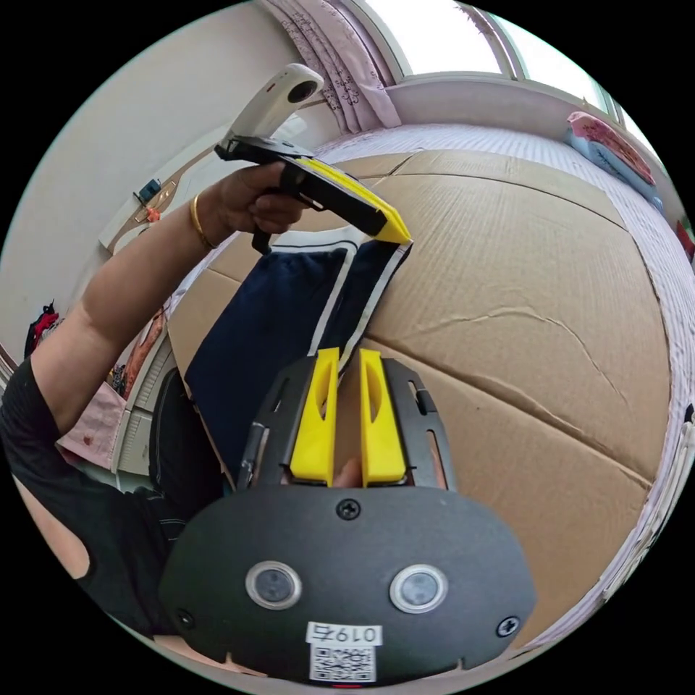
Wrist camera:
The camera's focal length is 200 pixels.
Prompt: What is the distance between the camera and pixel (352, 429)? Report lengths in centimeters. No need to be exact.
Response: 19 centimeters

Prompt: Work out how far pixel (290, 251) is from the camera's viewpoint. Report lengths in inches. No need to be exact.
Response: 12 inches

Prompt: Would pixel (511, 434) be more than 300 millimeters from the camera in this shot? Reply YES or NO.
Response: NO

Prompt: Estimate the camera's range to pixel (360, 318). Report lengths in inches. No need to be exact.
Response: 8 inches

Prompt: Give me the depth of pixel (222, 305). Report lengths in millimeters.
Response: 426 millimeters

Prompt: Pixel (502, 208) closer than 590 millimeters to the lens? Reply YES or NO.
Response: YES

